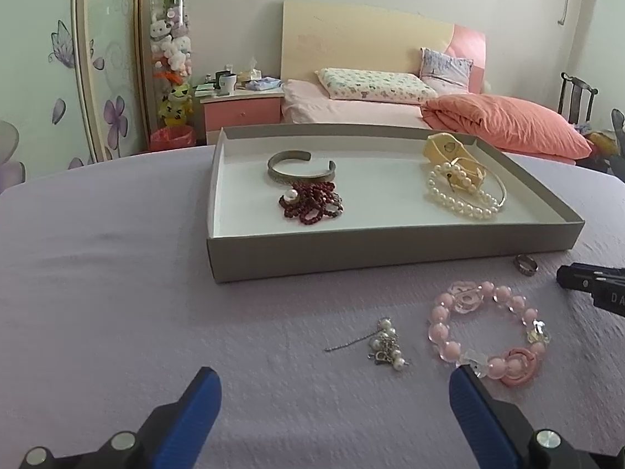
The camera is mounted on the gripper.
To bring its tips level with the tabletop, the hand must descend 0.037 metres.
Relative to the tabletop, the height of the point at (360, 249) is 0.019 metres.
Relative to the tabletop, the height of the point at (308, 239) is 0.031 metres.
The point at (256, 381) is 0.000 metres above the tabletop.
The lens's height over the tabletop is 0.152 metres.
